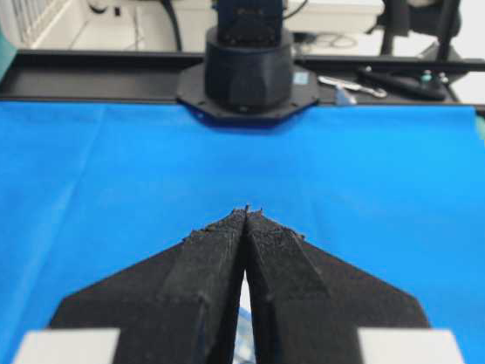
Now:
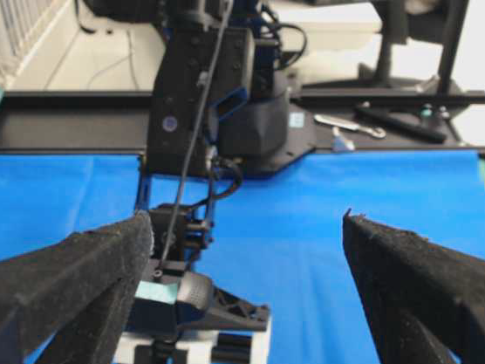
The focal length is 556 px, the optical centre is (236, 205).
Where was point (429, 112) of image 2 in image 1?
[429, 77]
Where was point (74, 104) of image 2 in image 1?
[85, 62]
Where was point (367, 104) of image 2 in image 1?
[369, 68]
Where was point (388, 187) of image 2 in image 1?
[388, 136]
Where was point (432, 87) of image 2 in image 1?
[432, 53]
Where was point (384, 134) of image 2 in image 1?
[384, 94]
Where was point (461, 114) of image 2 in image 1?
[460, 80]
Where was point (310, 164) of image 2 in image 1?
[313, 115]
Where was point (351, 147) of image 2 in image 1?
[353, 102]
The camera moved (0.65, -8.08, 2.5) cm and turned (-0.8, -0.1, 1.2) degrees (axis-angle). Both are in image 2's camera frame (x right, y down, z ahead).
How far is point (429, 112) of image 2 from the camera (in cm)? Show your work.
Match in image 1: (429, 77)
Lens distortion: small
Corrected for the turn = (429, 77) rotated by (0.8, 0.1, -1.2) degrees = (428, 65)
Parallax in y = 65 - 112 = -47 px
Pixels from centre = 65 - 205 = -140 px
Depth = (focal length * move down - pixels from centre * move ahead) / parallax = (556 * (-8.08) - (-140) * 2.5) / (-47) = (-4492.48 - (-350)) / (-47) = -4142.48 / (-47) = 88.1 cm
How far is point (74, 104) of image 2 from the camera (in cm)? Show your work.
Match in image 1: (85, 62)
Lens distortion: small
Corrected for the turn = (85, 62) rotated by (0.8, 0.1, -1.2) degrees = (82, 57)
Parallax in y = 57 - 104 = -47 px
Pixels from centre = 57 - 205 = -148 px
Depth = (focal length * move down - pixels from centre * move ahead) / parallax = (556 * (-8.08) - (-148) * 2.5) / (-47) = (-4492.48 - (-370)) / (-47) = -4122.48 / (-47) = 87.7 cm
